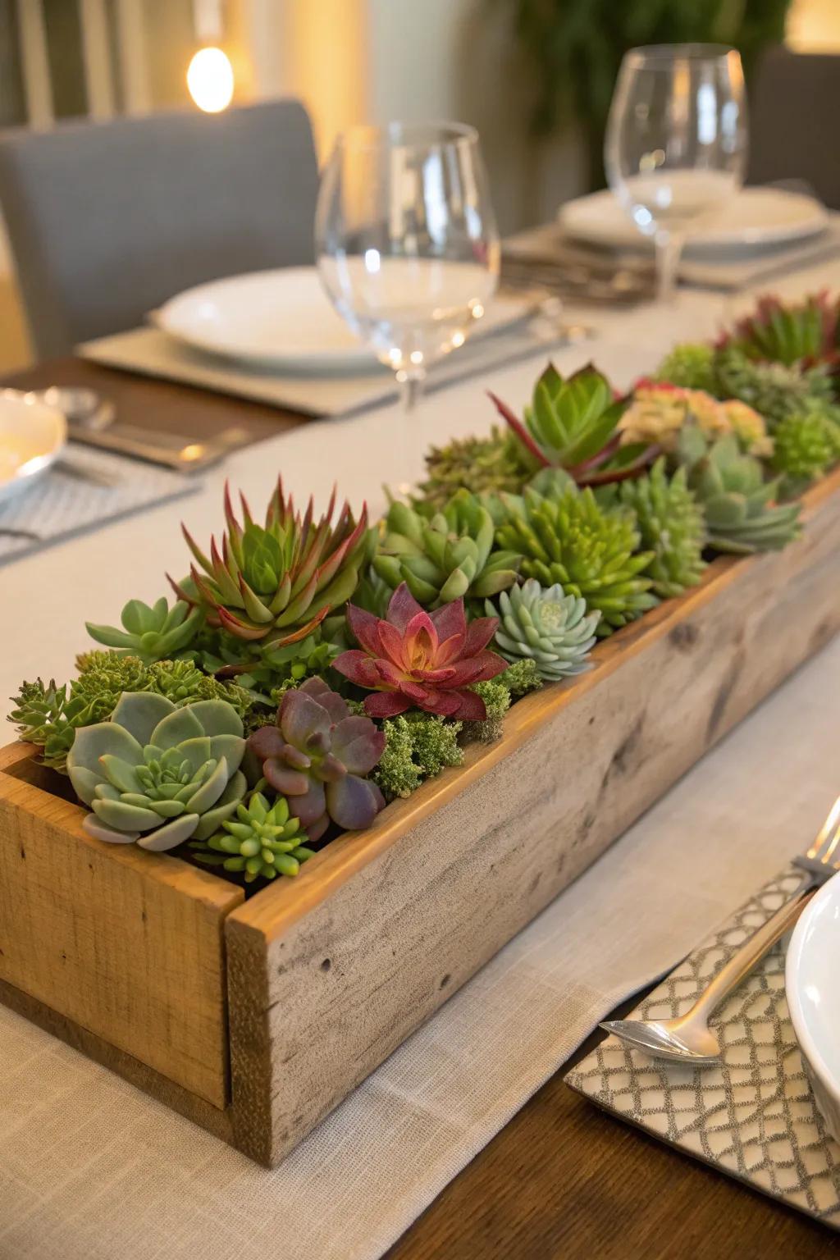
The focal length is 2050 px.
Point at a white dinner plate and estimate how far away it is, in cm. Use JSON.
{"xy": [282, 322], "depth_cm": 155.1}
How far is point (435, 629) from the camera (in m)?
0.968
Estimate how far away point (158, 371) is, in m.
1.475
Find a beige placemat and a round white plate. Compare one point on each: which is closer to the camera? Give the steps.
Beige placemat: pixel (321, 390), depth ≈ 144.6 cm
Round white plate: pixel (714, 233), depth ≈ 176.3 cm
Comparison: 144.6 < 176.3
Closer: beige placemat
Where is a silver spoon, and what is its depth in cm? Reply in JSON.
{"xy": [694, 1020], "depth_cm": 95.2}
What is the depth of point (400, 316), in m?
1.266
